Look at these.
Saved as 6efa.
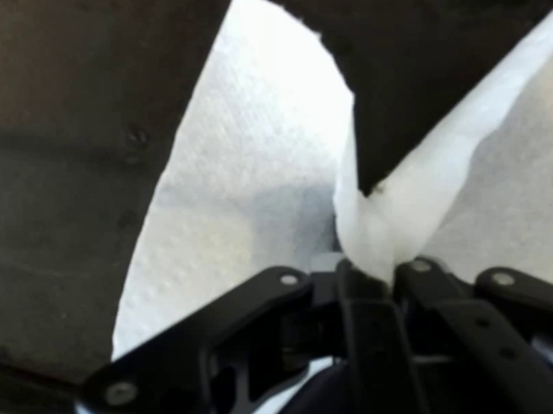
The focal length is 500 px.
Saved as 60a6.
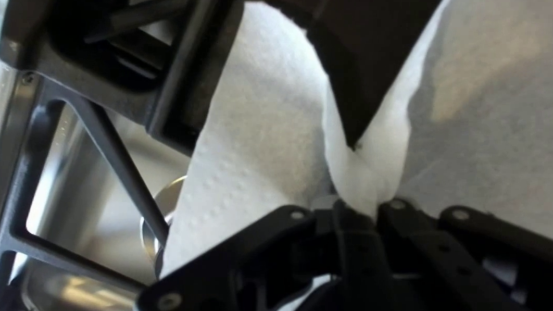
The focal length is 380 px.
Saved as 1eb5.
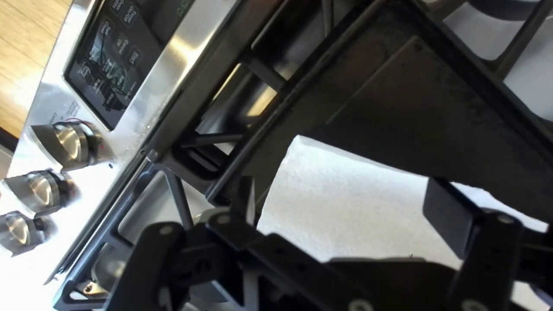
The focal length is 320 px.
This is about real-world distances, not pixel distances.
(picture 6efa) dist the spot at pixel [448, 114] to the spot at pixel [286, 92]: 2.2 inches
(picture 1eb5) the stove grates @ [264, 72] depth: 10.1 inches
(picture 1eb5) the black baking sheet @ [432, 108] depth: 9.3 inches
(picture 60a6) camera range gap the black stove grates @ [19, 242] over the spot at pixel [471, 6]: 3.7 inches
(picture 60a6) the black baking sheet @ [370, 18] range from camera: 5.5 inches
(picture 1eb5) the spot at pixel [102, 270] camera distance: 16.3 inches
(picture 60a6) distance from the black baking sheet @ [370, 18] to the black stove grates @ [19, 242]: 9.2 inches
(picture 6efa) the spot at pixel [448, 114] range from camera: 6.4 inches
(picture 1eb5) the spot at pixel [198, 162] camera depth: 12.2 inches
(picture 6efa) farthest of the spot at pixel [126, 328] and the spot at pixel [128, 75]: the spot at pixel [126, 328]
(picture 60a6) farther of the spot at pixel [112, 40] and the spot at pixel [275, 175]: the spot at pixel [112, 40]
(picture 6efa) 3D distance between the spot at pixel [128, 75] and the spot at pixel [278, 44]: 1.7 inches
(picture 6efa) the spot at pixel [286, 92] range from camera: 5.7 inches
